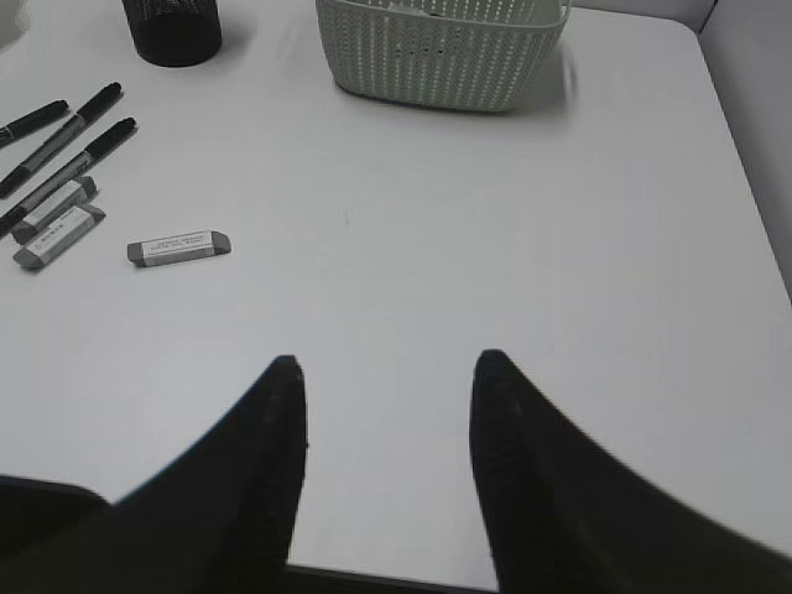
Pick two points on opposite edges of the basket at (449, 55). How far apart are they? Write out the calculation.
Real size: about 17.2 cm
Opposite edges: (326, 55), (547, 55)
Size in the image = 547 - 326 = 221 px
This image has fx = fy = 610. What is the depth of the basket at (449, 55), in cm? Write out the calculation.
Distance from the camera = focal length * real size / size in the image = 610 * 17.2 / 221 = 47.5 cm
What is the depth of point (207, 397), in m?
0.337
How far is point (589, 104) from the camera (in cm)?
52.4
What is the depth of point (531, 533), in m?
0.083
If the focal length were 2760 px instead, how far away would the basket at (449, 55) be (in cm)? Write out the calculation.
Distance from the camera = focal length * real size / size in the image = 2760 * 17.2 / 221 = 214.8 cm
